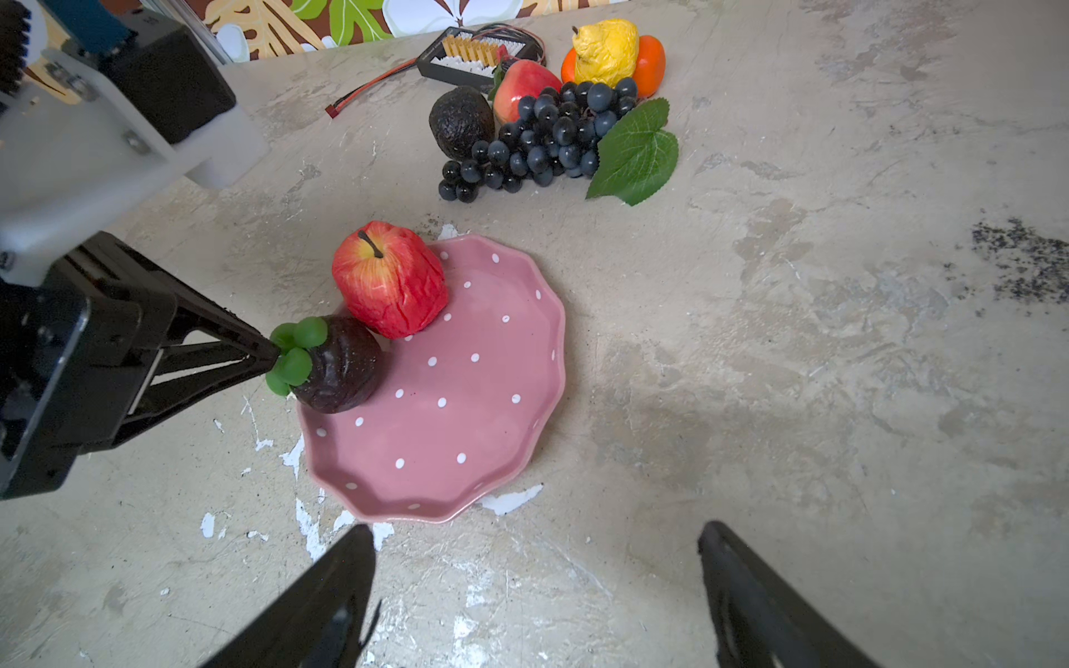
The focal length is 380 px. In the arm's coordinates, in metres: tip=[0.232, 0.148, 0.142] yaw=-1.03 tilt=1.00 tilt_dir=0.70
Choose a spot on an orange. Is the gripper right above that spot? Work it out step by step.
Orange: pixel (647, 75)
Spot straight below the gripper: (590, 556)
Error right in the image ≈ 0.076 m
Error up in the image ≈ 0.345 m
Image right, in the arm's axes = (cos(yaw), sin(yaw)) = (cos(-1.03), sin(-1.03)) = (0.515, -0.857)
Image up, in the arm's axes = (-sin(yaw), cos(yaw)) = (0.857, 0.515)
Move = error right · image right + error up · image up = 0.076 · (0.515, -0.857) + 0.345 · (0.857, 0.515) = (0.335, 0.113) m
Target = tip + move = (0.232, 0.148) + (0.335, 0.113) = (0.567, 0.261) m
Distance to move = √(0.335² + 0.113²) = 0.354 m
Lined up (within 0.02 m)? 0.354 ≥ 0.02, so no
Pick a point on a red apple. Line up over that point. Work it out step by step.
Red apple: pixel (387, 270)
Spot straight below the gripper: (590, 556)
Error right in the image ≈ -0.107 m
Error up in the image ≈ 0.142 m
Image right, in the arm's axes = (cos(yaw), sin(yaw)) = (cos(-1.03), sin(-1.03)) = (0.515, -0.857)
Image up, in the arm's axes = (-sin(yaw), cos(yaw)) = (0.857, 0.515)
Move = error right · image right + error up · image up = -0.107 · (0.515, -0.857) + 0.142 · (0.857, 0.515) = (0.067, 0.165) m
Target = tip + move = (0.232, 0.148) + (0.067, 0.165) = (0.299, 0.313) m
Distance to move = √(0.067² + 0.165²) = 0.178 m
Already lined up (within 0.02 m)? 0.178 ≥ 0.02, so no
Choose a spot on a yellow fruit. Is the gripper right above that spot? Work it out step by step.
Yellow fruit: pixel (607, 43)
Spot straight below the gripper: (590, 556)
Error right in the image ≈ 0.043 m
Error up in the image ≈ 0.325 m
Image right, in the arm's axes = (cos(yaw), sin(yaw)) = (cos(-1.03), sin(-1.03)) = (0.515, -0.857)
Image up, in the arm's axes = (-sin(yaw), cos(yaw)) = (0.857, 0.515)
Move = error right · image right + error up · image up = 0.043 · (0.515, -0.857) + 0.325 · (0.857, 0.515) = (0.301, 0.131) m
Target = tip + move = (0.232, 0.148) + (0.301, 0.131) = (0.533, 0.279) m
Distance to move = √(0.301² + 0.131²) = 0.328 m
Lined up (within 0.02 m)? 0.328 ≥ 0.02, so no
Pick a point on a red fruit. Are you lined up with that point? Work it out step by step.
Red fruit: pixel (529, 77)
Spot straight below the gripper: (590, 556)
Error right in the image ≈ -0.025 m
Error up in the image ≈ 0.341 m
Image right, in the arm's axes = (cos(yaw), sin(yaw)) = (cos(-1.03), sin(-1.03)) = (0.515, -0.857)
Image up, in the arm's axes = (-sin(yaw), cos(yaw)) = (0.857, 0.515)
Move = error right · image right + error up · image up = -0.025 · (0.515, -0.857) + 0.341 · (0.857, 0.515) = (0.279, 0.197) m
Target = tip + move = (0.232, 0.148) + (0.279, 0.197) = (0.511, 0.345) m
Distance to move = √(0.279² + 0.197²) = 0.342 m
Lined up (within 0.02 m)? 0.342 ≥ 0.02, so no
